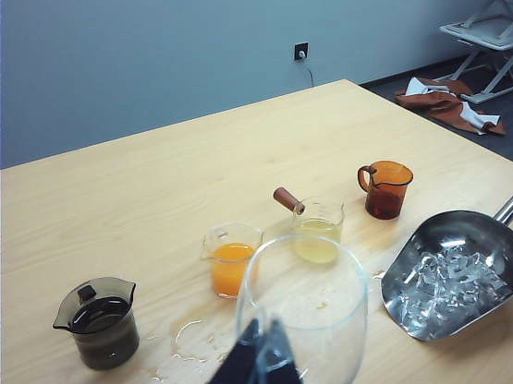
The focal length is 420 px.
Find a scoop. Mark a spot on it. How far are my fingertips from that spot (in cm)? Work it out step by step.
Where the fingertips would meet: pixel (262, 337), depth ≈ 9.5 cm
Scoop: pixel (471, 232), depth ≈ 49.2 cm
Forward = object depth − fingertip depth = 49.2 − 9.5 = 39.7 cm
Right of the fingertips ≈ 20.6 cm
Down from the fingertips ≈ 3.6 cm
Total distance = √(forward² + right² + down²) = √(39.7² + 20.6² + 3.6²) = 44.9 cm
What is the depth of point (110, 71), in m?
1.699
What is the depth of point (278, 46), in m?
2.211
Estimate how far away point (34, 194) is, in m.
0.571
